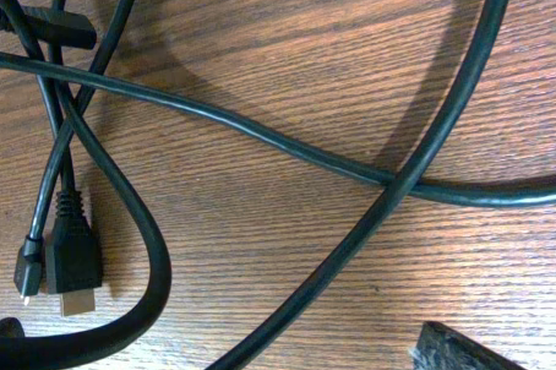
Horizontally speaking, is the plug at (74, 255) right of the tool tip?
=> no
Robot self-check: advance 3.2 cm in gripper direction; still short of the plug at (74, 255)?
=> yes
